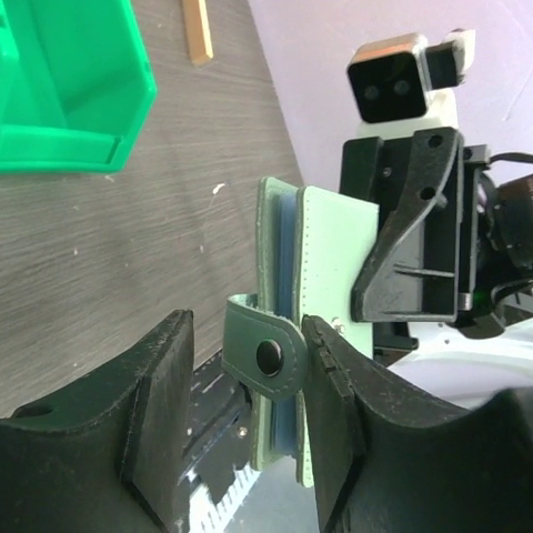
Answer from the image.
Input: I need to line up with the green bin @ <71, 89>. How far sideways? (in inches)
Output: Looks like 5.0 in left.
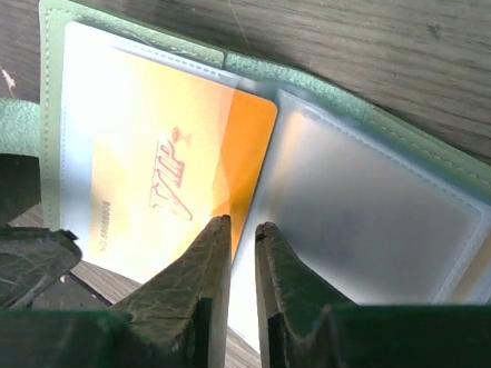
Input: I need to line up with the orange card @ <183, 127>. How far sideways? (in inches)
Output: Looks like 0.7 in left.
